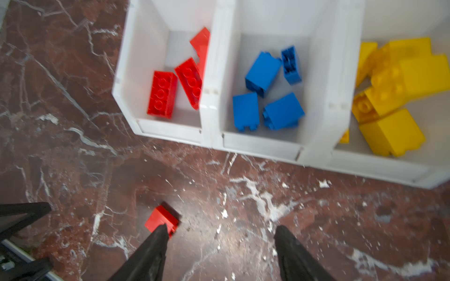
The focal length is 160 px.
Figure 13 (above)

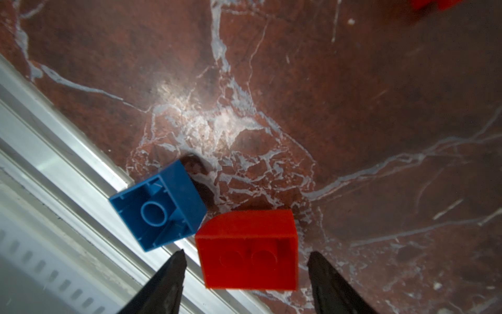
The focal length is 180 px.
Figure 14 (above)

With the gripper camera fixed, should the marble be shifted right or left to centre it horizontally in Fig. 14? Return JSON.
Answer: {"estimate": "left"}
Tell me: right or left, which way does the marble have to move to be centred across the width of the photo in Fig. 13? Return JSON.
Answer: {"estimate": "left"}
